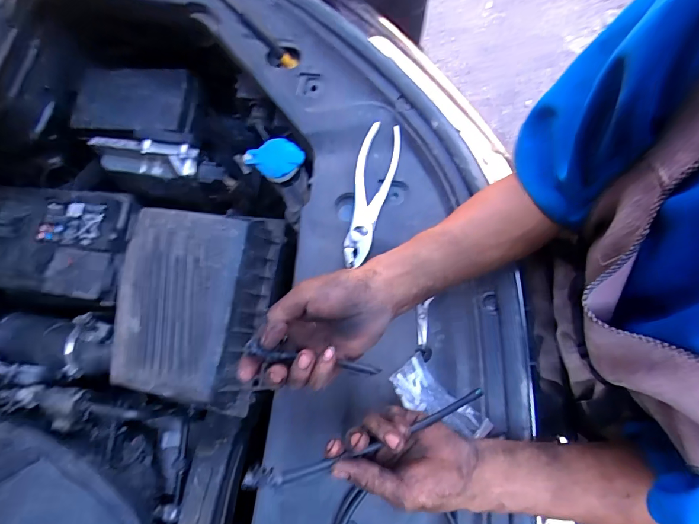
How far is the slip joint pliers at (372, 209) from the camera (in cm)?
50.1
